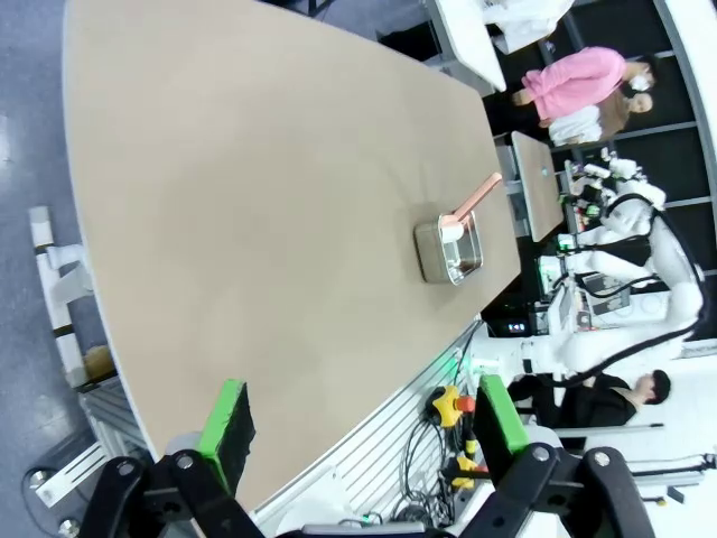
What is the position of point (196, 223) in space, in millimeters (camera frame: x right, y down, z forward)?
(-156, -50, 372)

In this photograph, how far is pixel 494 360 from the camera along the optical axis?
1126 millimetres

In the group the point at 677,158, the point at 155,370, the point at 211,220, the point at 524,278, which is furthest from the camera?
the point at 677,158

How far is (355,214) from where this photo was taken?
57.6 centimetres

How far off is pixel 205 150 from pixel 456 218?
457 mm

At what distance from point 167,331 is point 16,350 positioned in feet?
3.131

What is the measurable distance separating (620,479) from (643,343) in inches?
39.16

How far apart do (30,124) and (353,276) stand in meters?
1.160

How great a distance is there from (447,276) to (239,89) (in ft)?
1.432

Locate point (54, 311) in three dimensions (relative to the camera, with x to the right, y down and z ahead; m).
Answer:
(-0.864, 0.102, 0.928)

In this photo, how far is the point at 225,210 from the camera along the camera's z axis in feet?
1.316

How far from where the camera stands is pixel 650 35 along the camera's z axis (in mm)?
2742

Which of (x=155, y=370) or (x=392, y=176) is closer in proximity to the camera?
(x=155, y=370)

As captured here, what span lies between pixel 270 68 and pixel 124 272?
32.1 cm

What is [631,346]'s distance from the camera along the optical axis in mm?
858

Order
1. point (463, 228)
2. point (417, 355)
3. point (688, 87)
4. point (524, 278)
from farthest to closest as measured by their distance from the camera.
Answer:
point (688, 87) → point (524, 278) → point (463, 228) → point (417, 355)

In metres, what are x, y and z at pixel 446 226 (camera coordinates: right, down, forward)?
(0.153, -0.083, 0.691)

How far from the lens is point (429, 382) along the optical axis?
979mm

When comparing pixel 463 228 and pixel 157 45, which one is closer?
pixel 157 45

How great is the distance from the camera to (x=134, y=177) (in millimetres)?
322

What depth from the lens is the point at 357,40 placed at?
2.112 feet

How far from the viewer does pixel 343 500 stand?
65.6cm

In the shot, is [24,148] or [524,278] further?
[524,278]
